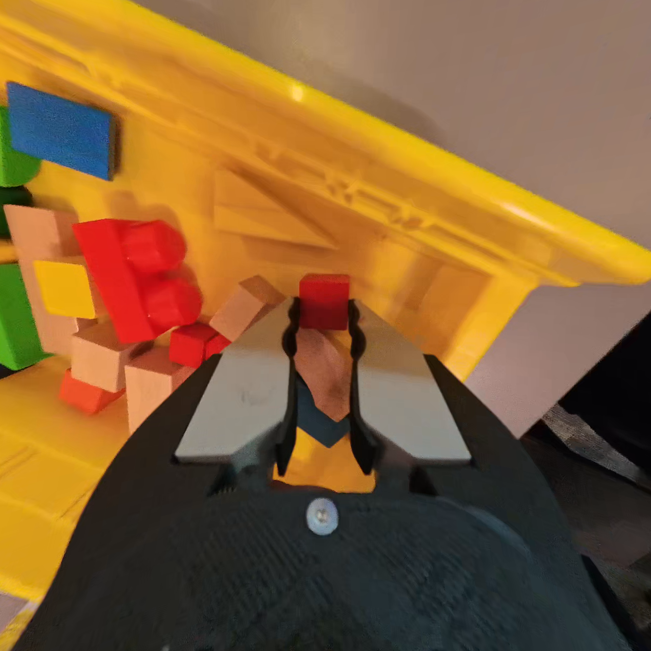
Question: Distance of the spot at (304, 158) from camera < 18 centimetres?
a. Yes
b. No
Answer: a

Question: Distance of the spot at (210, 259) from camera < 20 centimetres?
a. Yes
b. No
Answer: a

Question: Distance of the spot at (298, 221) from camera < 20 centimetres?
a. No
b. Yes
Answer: b

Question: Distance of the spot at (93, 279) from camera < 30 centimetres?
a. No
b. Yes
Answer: b

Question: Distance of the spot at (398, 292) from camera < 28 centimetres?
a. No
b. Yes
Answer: b

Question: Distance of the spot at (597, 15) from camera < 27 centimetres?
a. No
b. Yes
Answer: b

